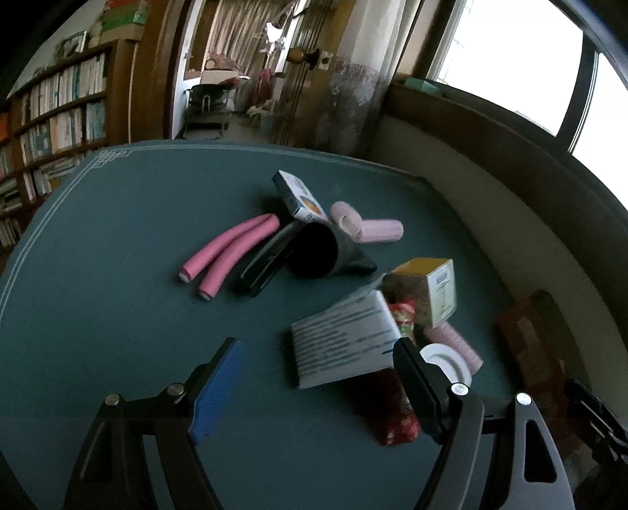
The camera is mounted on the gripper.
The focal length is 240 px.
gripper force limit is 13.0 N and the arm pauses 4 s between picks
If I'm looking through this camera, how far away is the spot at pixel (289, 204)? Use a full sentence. In camera coordinates, the spot at pixel (289, 204) has a depth of 24.2 cm.
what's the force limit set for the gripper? 13.0 N
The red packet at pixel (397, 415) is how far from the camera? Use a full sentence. The red packet at pixel (397, 415) lies at roughly 13.9 cm from the camera.
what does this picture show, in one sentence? a gripper's view of a dark table with a cluster of small boxes, pink foam-like rods and other odds and ends in a home with bookshelves.
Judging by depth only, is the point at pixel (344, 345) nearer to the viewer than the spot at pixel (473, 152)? yes
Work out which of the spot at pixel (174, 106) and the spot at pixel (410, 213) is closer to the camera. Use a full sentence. Between the spot at pixel (174, 106) and the spot at pixel (410, 213), the one closer to the camera is the spot at pixel (410, 213).
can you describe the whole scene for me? a dark teal table holds a loose pile of small items, including pink curlers or rods, a black cone-shaped object, a few small boxes and a red wrapper. black gripper jaws reach in from the bottom edge. behind the table there's a full bookshelf, a doorway into another room and a bright window on the right.
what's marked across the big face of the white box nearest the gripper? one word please text
